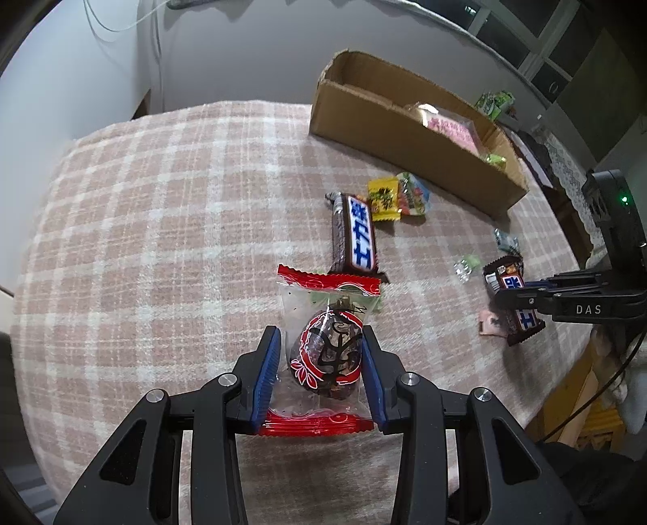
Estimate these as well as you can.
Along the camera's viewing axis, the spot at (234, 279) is 15.5 cm out.
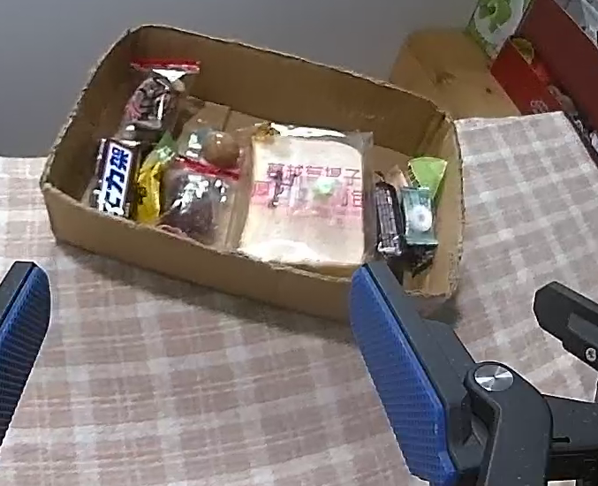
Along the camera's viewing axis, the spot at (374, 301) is 11.3 cm out.
